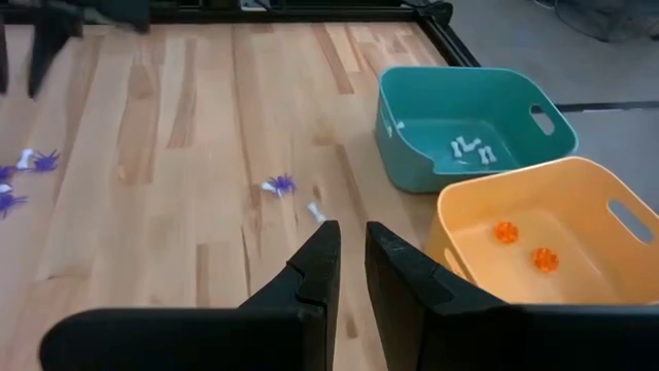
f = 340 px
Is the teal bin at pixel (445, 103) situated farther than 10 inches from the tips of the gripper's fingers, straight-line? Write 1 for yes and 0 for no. 1
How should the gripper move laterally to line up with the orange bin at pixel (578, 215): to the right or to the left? right
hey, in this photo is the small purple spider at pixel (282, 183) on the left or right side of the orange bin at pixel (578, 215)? left
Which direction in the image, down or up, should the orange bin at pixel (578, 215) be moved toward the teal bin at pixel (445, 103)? up
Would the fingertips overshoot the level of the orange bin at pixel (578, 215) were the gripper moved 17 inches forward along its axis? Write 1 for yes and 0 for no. 1
